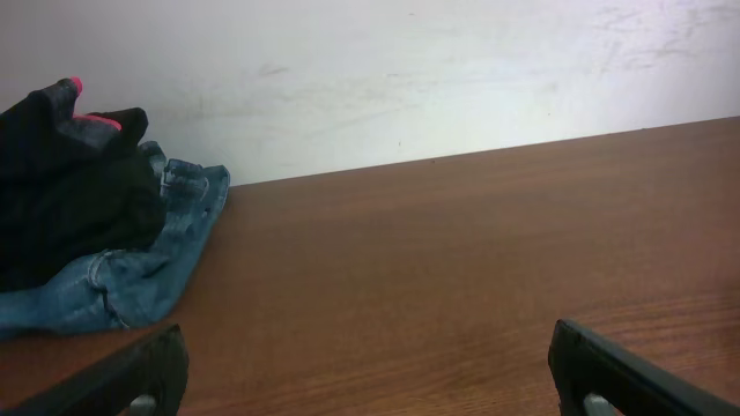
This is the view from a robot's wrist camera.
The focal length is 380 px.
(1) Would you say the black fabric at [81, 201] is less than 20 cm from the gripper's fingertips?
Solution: nope
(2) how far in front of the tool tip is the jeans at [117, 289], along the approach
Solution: 19.6 cm
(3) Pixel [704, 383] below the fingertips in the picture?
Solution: yep
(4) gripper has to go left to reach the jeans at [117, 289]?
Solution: yep
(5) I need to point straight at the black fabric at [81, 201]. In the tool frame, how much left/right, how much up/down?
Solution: 27.1 cm left and 7.3 cm down
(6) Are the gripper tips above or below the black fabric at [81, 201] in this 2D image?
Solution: below
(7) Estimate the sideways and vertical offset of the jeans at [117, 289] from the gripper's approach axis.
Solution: 22.7 cm left and 13.7 cm down
